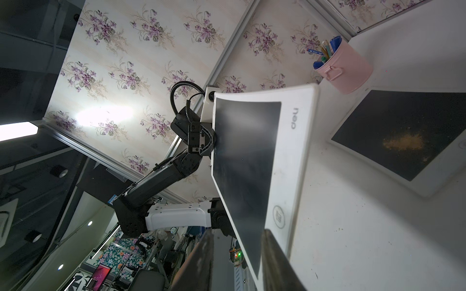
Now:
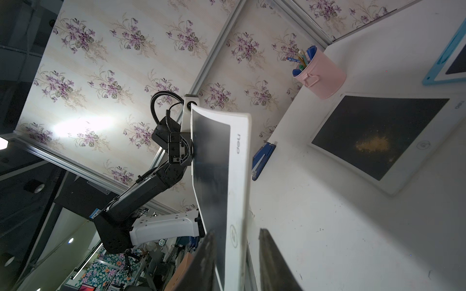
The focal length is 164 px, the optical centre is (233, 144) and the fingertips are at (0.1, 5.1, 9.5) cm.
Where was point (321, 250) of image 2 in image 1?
[340, 249]
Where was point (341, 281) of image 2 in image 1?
[362, 283]
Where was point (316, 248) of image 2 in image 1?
[334, 248]
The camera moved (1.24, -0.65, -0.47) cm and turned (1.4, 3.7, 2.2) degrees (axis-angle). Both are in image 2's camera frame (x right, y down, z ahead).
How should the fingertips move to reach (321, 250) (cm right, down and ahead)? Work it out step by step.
Same point in image 1: (340, 249)
Lens distortion: small, but non-square pixels can throw off triangulation
Depth ≈ 27.2 cm
Right of the camera ≈ 14.8 cm
Down from the camera ≈ 16.4 cm
Offset = (right, down, depth) − fingertips = (14.8, 16.4, 27.2) − (0.1, 5.1, 9.5) = (14.7, 11.3, 17.7) cm
Would closing now pinch that exact spot? no
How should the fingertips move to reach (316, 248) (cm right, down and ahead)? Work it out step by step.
Same point in image 1: (334, 248)
Lens distortion: small
With the camera's turn undone = (334, 248) rotated by (-1.4, -3.7, -2.2) degrees = (325, 246)
Parallax in x = 325 − 316 = 9 px, too small to triangulate
Depth ≈ 28.1 cm
Right of the camera ≈ 14.2 cm
Down from the camera ≈ 16.7 cm
Offset = (right, down, depth) − fingertips = (14.2, 16.7, 28.1) − (0.1, 5.1, 9.5) = (14.1, 11.6, 18.6) cm
Would closing now pinch that exact spot? no
